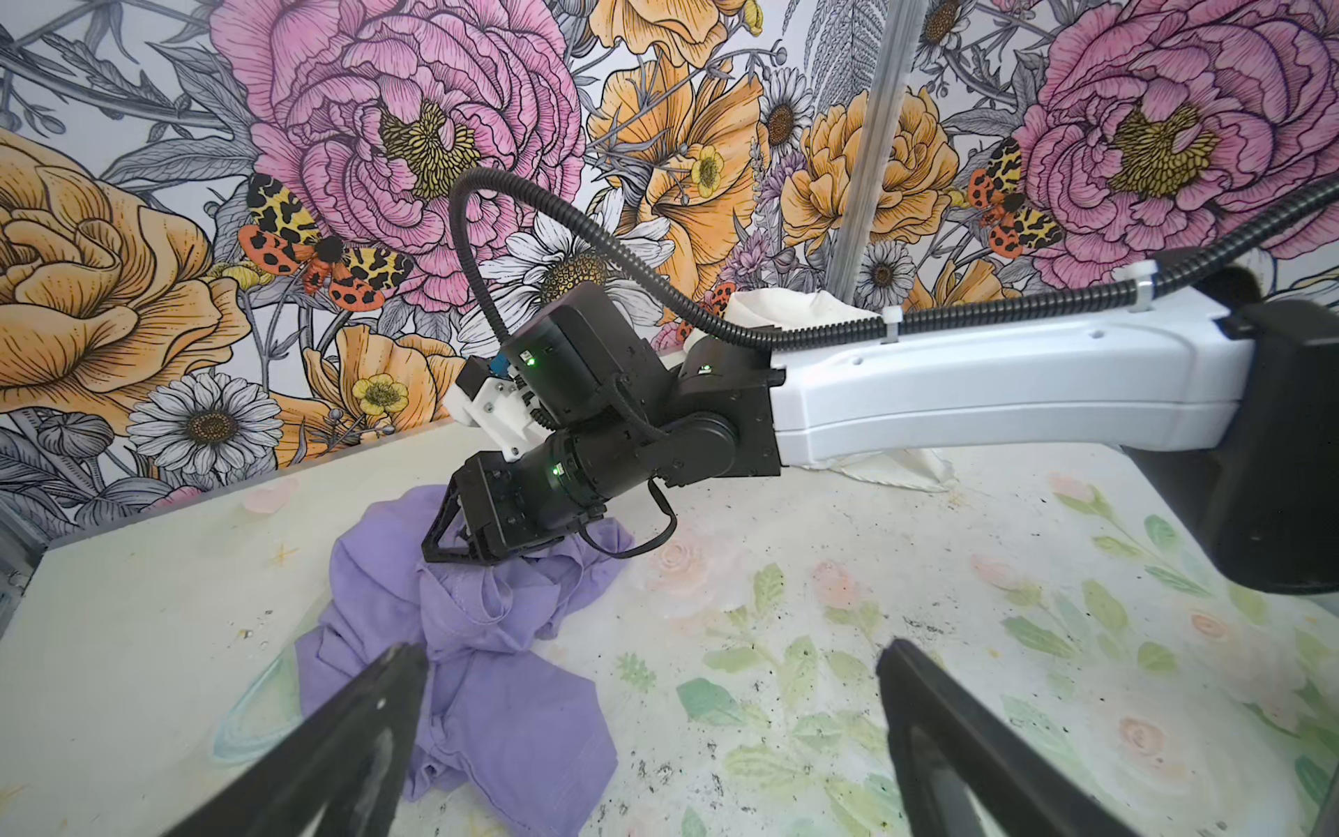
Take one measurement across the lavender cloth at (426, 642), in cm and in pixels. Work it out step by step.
Physical span ~ 22.4 cm
Edges: (330, 605), (600, 710)
Span in the image = sqrt((600 - 330)**2 + (710 - 605)**2) = 290 px
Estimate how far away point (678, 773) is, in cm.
32.8
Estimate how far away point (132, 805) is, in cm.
31.1
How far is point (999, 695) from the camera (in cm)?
36.9
